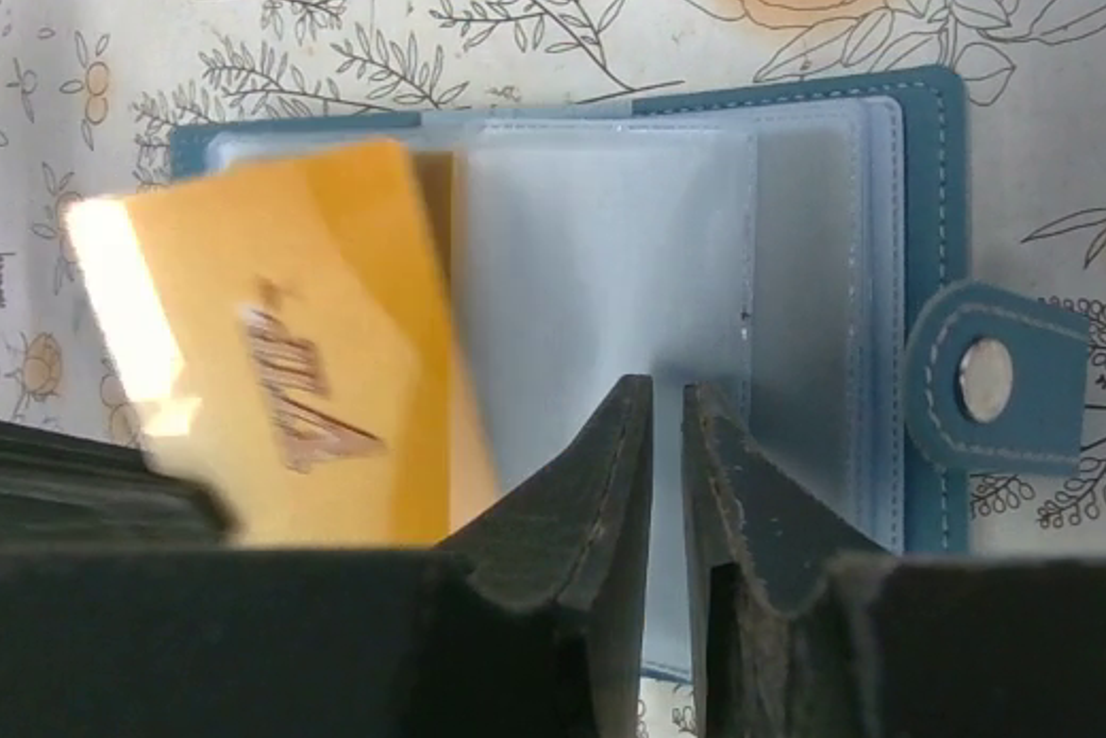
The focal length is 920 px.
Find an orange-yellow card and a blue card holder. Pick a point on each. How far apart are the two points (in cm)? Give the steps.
Orange-yellow card: at (266, 266), depth ≈ 15.1 cm
Blue card holder: at (1011, 432), depth ≈ 13.3 cm
Gap across the image ≈ 11.8 cm
Depth gap = 15.1 - 13.3 = 1.8 cm
Distance = √(gap across the image² + depth gap²) = √(11.8² + 1.8²) = 11.9 cm
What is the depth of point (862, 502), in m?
0.144
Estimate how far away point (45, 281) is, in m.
0.252
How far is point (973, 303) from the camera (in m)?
0.134
